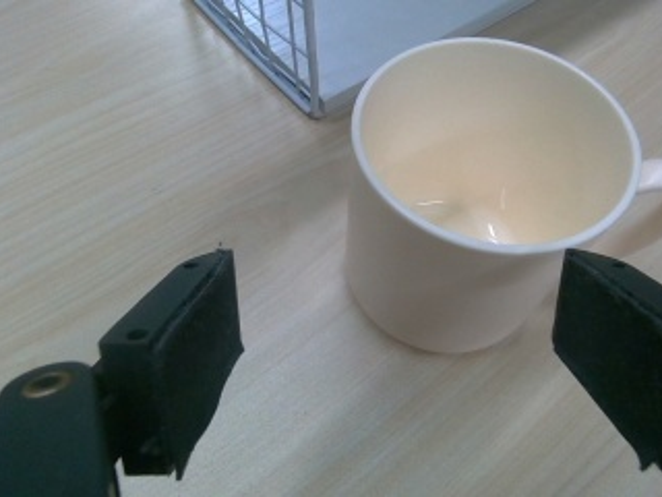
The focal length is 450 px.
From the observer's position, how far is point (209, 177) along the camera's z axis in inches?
9.21

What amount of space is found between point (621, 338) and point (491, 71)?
0.11m

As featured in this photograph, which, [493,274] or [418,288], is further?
[418,288]

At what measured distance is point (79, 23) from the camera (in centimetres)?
29.5

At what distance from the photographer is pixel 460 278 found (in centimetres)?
12.3

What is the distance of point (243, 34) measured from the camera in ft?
0.89

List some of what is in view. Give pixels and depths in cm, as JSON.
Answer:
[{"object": "cup", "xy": [493, 191], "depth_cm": 20.0}]

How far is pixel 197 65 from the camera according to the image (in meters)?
0.28

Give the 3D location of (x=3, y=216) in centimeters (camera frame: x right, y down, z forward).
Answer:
(-16.0, -1.6, 22.5)

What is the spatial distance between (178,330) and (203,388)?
1.5cm

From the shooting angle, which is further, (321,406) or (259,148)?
(259,148)

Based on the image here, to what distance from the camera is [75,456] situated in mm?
52

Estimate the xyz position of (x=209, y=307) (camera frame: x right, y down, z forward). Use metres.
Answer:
(-0.022, 0.011, 0.084)

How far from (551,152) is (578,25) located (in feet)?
0.62

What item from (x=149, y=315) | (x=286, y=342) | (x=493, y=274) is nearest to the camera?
(x=149, y=315)

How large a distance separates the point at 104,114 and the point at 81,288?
0.11m

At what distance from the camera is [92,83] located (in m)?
0.27

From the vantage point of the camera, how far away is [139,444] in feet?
0.22
